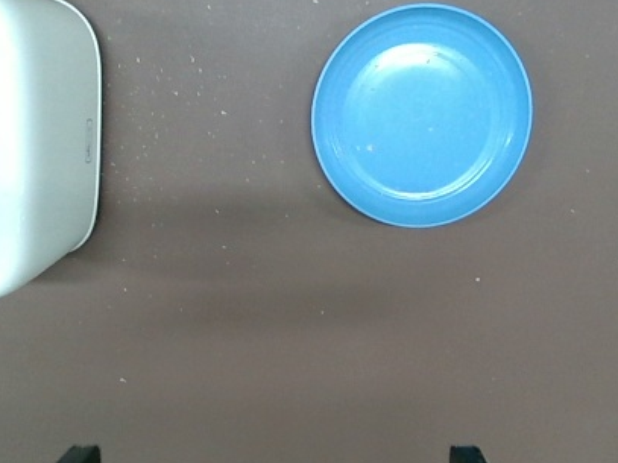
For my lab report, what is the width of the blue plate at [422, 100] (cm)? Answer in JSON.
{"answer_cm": 19.7}
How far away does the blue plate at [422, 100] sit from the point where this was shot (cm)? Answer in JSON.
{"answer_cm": 53.7}
